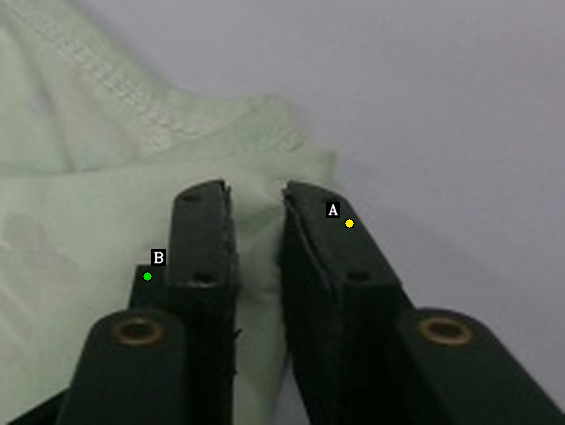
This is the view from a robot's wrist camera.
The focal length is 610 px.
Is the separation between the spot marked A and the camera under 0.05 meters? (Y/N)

N.

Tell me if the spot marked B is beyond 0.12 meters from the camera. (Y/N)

N.

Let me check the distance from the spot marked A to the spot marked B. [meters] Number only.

0.028

